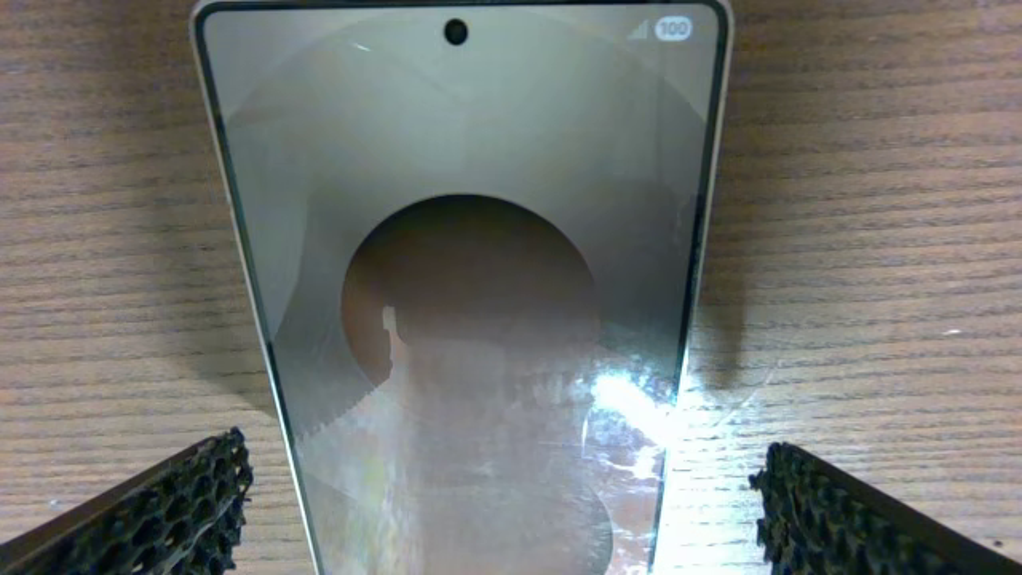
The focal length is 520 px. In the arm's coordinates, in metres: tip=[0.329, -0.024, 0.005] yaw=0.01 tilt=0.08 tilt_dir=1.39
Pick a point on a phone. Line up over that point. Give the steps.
Phone: at (463, 288)
Spot straight below the gripper: (509, 432)
Error right in the picture ≈ -0.009 m
Error up in the picture ≈ 0.032 m
Picture right, in the arm's axes = (cos(yaw), sin(yaw)) = (cos(0.01), sin(0.01)) = (1.000, 0.010)
Picture up, in the arm's axes = (-sin(yaw), cos(yaw)) = (-0.010, 1.000)
Move = error right * picture right + error up * picture up = -0.009 * (1.000, 0.010) + 0.032 * (-0.010, 1.000) = (-0.009, 0.032) m
Target = tip + move = (0.329, -0.024) + (-0.009, 0.032) = (0.320, 0.008) m
Length of the move = sqrt((-0.009)^2 + 0.032^2) = 0.033 m
Lined up before moving (within 0.02 m)? 0.033 >= 0.02, so no
